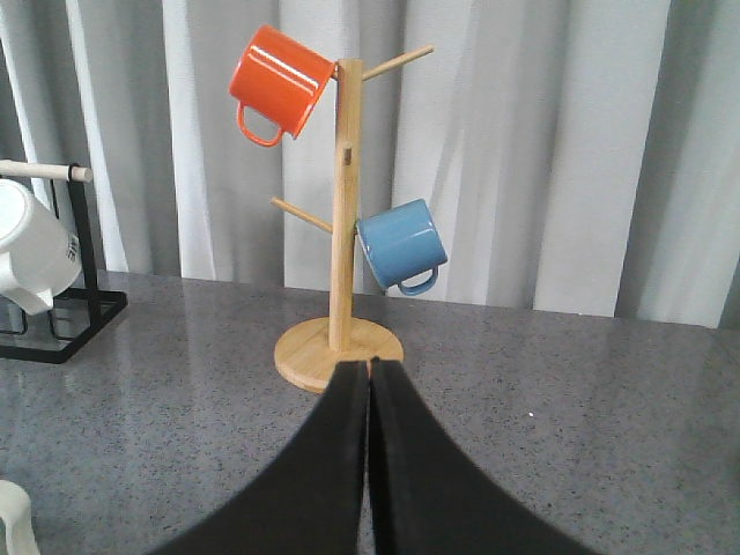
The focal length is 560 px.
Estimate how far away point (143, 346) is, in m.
0.59
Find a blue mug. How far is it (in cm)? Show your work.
Position in the image: (401, 245)
Edge pixels: (369, 264), (440, 238)
Apparent size = sqrt((440 - 369)**2 + (264 - 238)**2) = 76 px
True size ~ 6.8 cm
Distance from the camera = focal length * true size / apparent size = 560 * 6.8 / 76 = 50.1 cm
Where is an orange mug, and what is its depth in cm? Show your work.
Position in the image: (275, 79)
Edge pixels: (236, 67), (311, 112)
Apparent size = sqrt((311 - 236)**2 + (112 - 67)**2) = 87 px
True size ~ 7.0 cm
Distance from the camera = focal length * true size / apparent size = 560 * 7.0 / 87 = 45.1 cm
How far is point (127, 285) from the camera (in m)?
0.71
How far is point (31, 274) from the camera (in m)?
0.51
